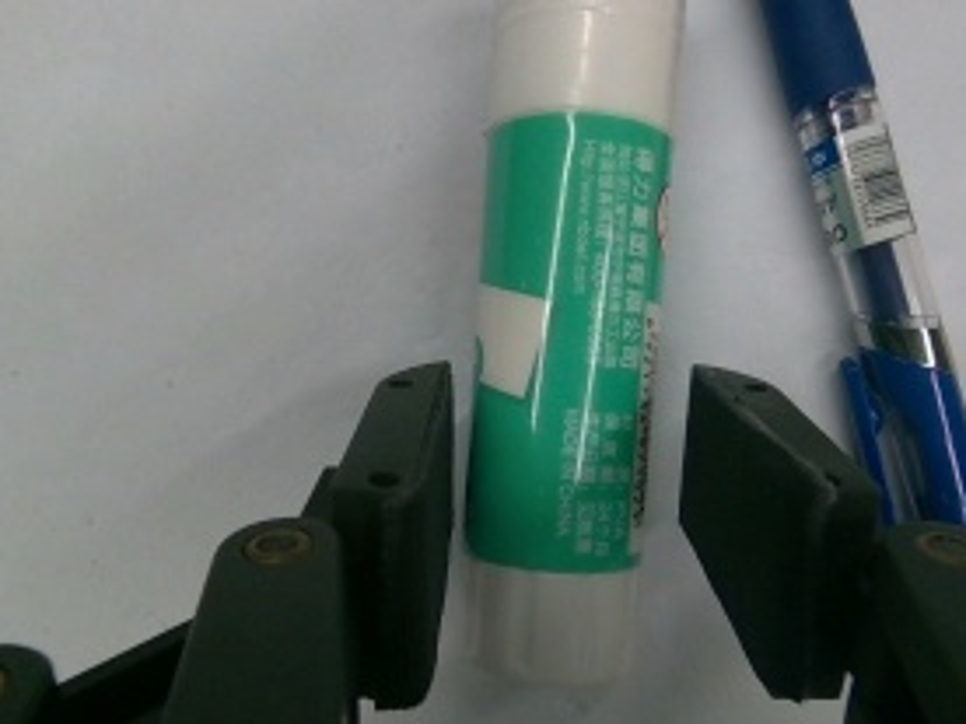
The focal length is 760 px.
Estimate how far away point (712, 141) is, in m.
0.12
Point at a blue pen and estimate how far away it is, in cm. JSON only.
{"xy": [911, 424], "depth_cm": 11.0}
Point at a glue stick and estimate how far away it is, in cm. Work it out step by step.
Position in the image: (586, 50)
Opposite edges: (477, 332), (655, 345)
Span in the image = sqrt((655 - 477)**2 + (345 - 332)**2) = 178 px
True span ~ 2.3 cm
Distance from the camera = focal length * true span / span in the image = 760 * 2.3 / 178 = 9.8 cm
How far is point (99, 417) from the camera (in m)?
0.12
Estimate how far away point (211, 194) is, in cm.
12.0
